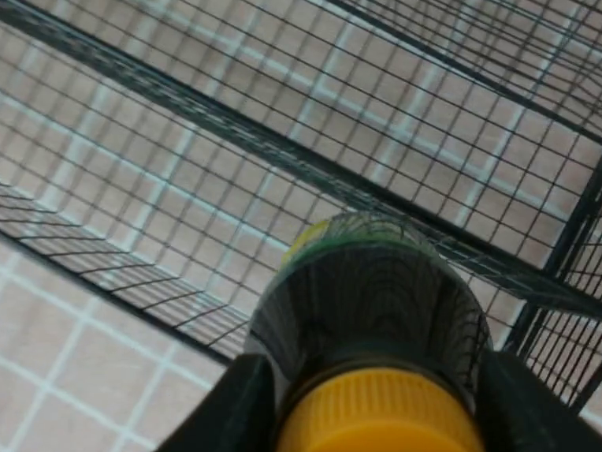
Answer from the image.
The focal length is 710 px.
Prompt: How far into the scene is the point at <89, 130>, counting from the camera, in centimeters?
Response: The depth is 39.0 centimeters.

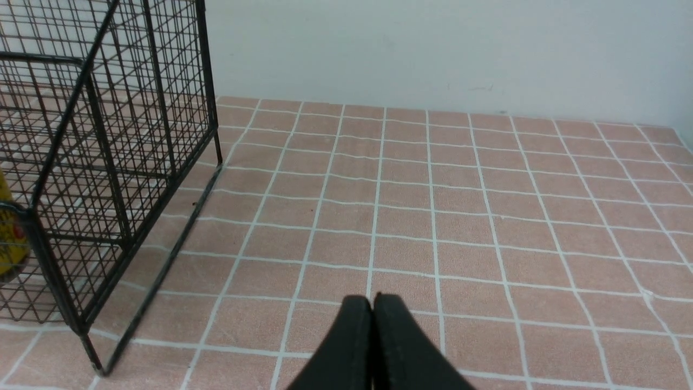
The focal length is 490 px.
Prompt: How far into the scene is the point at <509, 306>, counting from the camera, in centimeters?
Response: The depth is 34.7 centimeters.

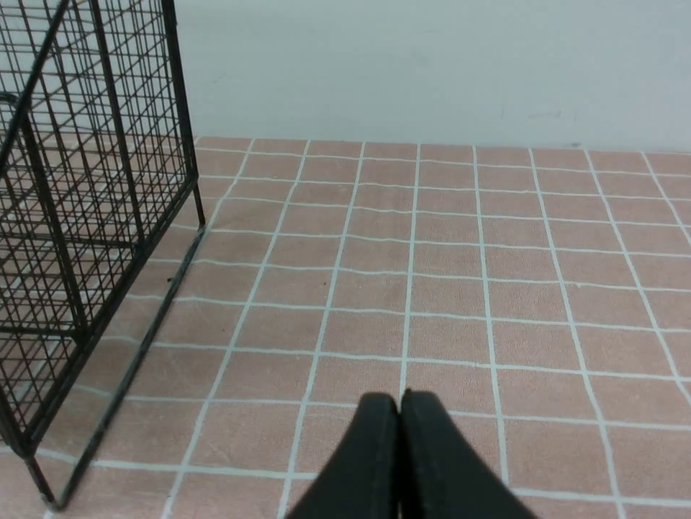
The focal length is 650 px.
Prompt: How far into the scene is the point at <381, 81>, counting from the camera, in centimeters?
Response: The depth is 57.7 centimeters.

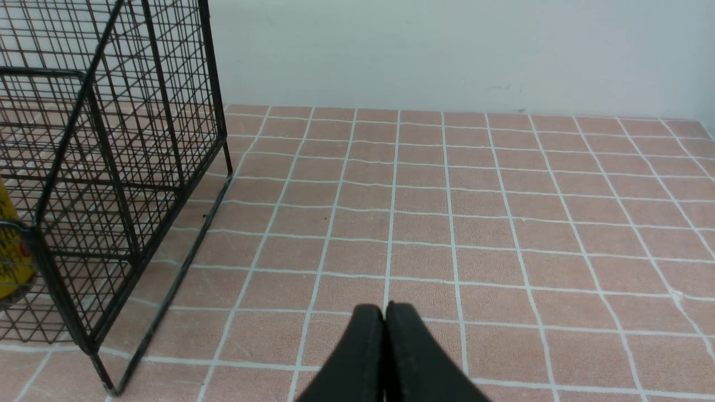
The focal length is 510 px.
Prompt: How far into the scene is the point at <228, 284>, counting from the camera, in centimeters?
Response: The depth is 35.9 centimeters.

